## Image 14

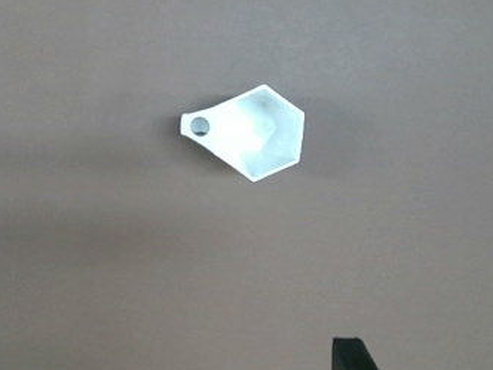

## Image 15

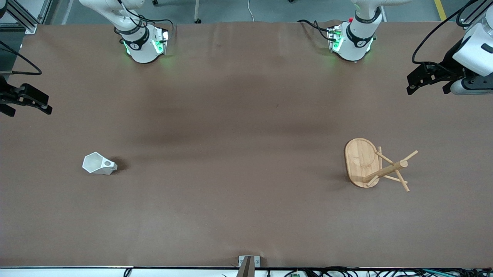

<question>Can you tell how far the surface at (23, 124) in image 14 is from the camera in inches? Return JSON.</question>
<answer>{"result_in": 23.2}</answer>
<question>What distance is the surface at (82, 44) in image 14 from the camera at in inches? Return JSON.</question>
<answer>{"result_in": 22.9}</answer>
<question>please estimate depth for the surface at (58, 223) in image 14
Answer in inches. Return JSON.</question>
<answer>{"result_in": 24.1}</answer>
